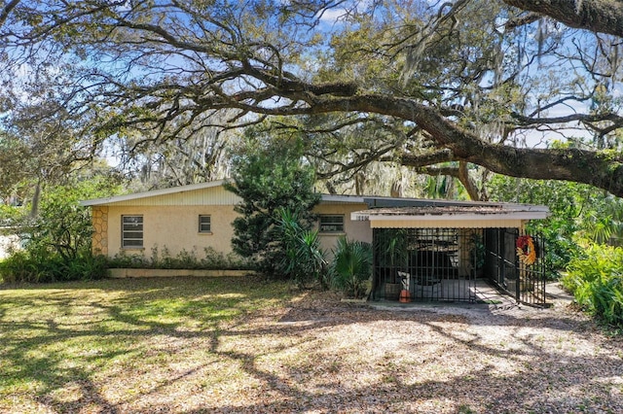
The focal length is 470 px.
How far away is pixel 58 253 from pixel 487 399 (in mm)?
15813

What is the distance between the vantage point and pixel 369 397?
4.93m

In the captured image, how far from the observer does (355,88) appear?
998cm

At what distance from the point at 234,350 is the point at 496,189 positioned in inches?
627

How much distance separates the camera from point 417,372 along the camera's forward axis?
5.64m

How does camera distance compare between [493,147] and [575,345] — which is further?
[493,147]

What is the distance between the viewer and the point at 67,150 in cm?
907

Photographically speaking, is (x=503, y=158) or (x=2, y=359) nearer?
(x=2, y=359)

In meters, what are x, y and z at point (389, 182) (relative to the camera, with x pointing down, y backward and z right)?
(-1.19, -22.52, 3.75)

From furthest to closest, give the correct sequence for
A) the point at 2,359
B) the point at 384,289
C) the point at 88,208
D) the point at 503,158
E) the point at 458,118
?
1. the point at 88,208
2. the point at 458,118
3. the point at 384,289
4. the point at 503,158
5. the point at 2,359

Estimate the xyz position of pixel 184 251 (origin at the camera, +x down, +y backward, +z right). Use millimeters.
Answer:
(1477, -15695, -4236)

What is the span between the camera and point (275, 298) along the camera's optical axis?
1103 centimetres

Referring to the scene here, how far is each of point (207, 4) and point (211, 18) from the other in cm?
26

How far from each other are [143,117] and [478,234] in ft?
32.1

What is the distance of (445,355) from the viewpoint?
6.30 m

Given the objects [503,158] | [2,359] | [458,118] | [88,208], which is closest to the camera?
[2,359]

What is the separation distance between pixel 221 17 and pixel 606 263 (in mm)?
8924

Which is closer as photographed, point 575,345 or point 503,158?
point 575,345

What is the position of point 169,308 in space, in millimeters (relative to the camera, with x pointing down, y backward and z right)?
(2224, -10289, -3096)

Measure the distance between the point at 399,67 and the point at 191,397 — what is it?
10431 millimetres

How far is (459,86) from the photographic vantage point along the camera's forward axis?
13727 mm

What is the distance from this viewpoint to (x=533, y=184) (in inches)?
672

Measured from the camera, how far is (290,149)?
14.4m
